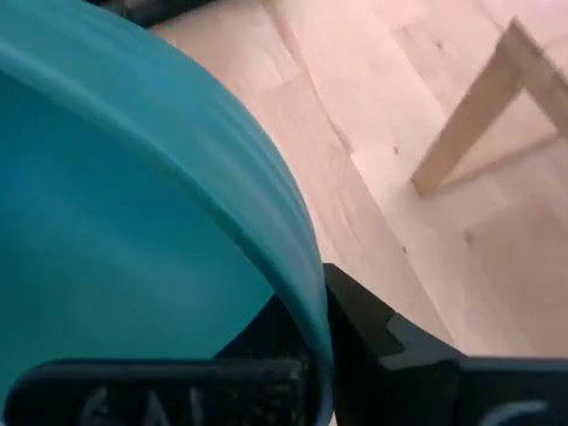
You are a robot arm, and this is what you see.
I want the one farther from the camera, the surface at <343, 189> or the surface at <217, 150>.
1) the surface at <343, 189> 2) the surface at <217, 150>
1
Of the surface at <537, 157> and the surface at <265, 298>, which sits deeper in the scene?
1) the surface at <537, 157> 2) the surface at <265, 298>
1
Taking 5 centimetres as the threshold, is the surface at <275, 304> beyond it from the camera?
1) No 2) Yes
2
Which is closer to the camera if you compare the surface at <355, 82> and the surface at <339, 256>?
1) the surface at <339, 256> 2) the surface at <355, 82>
1
